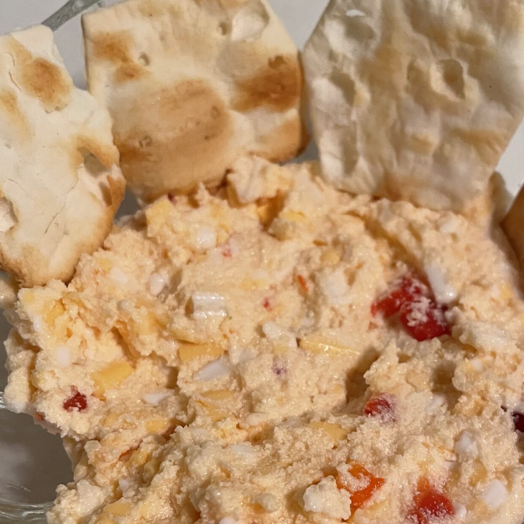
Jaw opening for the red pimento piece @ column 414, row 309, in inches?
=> 0.4 in
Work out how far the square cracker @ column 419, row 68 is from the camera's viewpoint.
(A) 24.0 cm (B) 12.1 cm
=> A
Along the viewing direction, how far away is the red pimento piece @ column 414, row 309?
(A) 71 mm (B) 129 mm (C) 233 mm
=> C
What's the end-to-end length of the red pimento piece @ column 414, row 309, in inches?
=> 0.6 in
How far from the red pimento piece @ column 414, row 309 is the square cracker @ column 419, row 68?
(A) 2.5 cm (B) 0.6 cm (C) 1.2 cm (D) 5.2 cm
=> D
